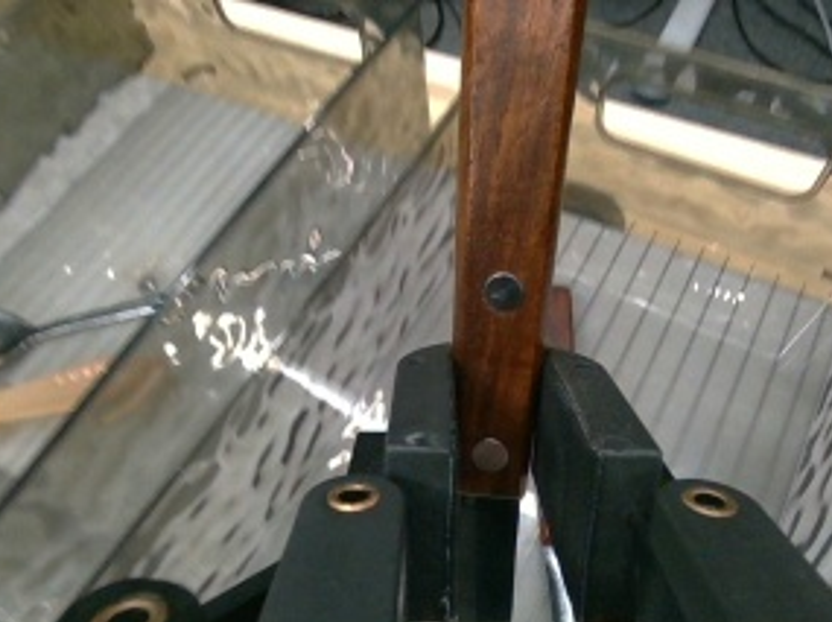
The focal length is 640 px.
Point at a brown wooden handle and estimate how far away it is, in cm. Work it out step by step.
Location: (524, 33)
Endpoints: (457, 238), (552, 250)
Apparent span = sqrt((552 - 457)^2 + (250 - 238)^2) = 96 px
Real span ≈ 1.2 cm
Distance = focal length * real span / apparent span = 640 * 1.2 / 96 = 8.0 cm
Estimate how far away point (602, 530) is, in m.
0.072
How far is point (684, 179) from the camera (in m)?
0.250
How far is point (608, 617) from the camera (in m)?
0.075
